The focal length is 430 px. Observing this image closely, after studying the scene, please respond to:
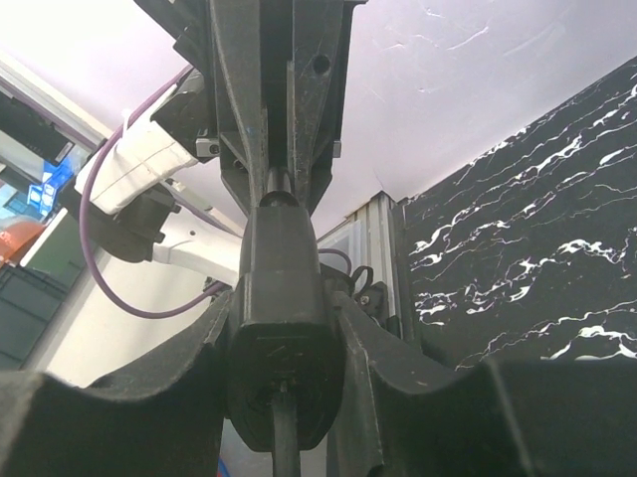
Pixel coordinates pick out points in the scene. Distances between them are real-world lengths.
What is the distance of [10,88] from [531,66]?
828mm

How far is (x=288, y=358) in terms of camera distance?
0.097 metres

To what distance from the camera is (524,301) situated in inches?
19.37

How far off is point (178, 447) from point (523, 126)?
71.5cm

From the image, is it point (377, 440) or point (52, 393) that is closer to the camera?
point (52, 393)

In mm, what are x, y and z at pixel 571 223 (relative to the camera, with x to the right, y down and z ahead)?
(287, -18, 508)

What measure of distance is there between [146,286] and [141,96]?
2029mm

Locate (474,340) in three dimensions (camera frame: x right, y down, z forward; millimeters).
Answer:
(178, 118, 507)

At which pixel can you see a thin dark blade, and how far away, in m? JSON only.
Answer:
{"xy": [285, 442], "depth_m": 0.093}

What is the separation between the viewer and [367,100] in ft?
2.343

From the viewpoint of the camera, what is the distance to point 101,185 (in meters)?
0.433

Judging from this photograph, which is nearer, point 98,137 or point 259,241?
point 259,241

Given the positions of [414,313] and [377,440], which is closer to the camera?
[377,440]

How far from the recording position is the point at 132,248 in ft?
1.628

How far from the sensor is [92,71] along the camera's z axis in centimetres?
69.3

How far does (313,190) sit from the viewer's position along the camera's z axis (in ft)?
0.728

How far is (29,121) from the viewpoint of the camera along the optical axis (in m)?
0.757
